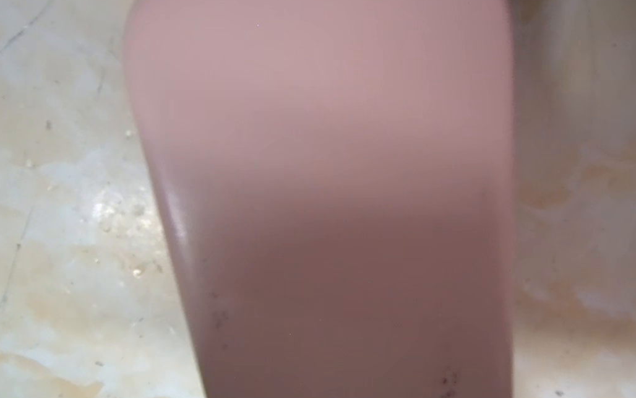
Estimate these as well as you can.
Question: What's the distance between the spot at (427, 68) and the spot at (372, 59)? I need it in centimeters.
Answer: around 1.0 cm

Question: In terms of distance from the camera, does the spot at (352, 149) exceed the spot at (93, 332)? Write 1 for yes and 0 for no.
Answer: 0

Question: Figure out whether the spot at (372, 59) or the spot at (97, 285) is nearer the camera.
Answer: the spot at (372, 59)

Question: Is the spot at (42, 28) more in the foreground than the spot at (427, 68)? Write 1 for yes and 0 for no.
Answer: 0

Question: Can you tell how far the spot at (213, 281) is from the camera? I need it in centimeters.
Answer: around 8.7 cm

